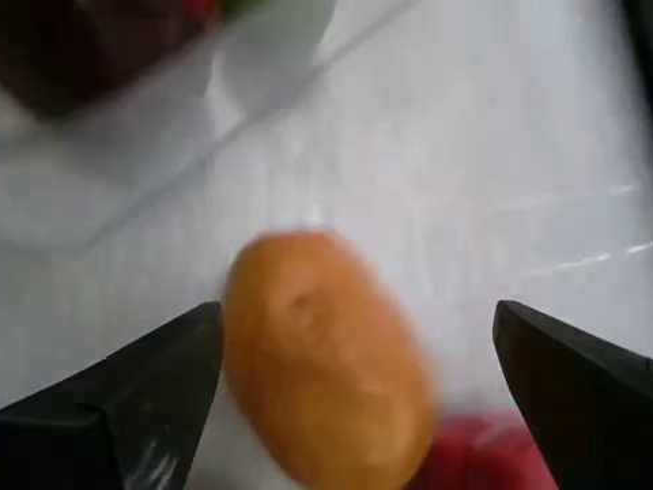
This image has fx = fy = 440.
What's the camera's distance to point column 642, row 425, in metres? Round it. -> ~0.07 metres
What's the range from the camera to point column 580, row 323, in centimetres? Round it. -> ~20 centimetres
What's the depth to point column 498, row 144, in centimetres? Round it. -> ~21 centimetres
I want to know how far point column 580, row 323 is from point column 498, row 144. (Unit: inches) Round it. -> ~3 inches
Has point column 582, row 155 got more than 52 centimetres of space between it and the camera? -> no
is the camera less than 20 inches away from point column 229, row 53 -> yes
